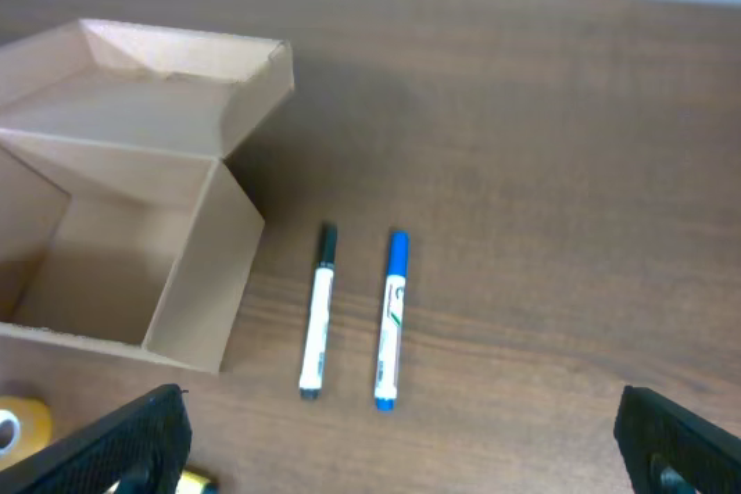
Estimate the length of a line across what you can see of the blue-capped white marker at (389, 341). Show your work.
Real size ≈ 14.0 cm
Edges: (384, 411), (398, 233)
Size in pixels = √((398 − 384)² + (411 − 233)²) = 179 px
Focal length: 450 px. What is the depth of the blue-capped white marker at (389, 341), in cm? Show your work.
Distance = focal length × real size / size in pixels = 450 × 14.0 / 179 = 35.2 cm
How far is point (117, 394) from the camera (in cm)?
34.8
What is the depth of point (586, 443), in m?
0.326
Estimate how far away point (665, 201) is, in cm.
39.7
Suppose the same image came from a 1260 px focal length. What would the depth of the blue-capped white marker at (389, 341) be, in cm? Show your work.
Distance = focal length × real size / size in pixels = 1260 × 14.0 / 179 = 98.5 cm
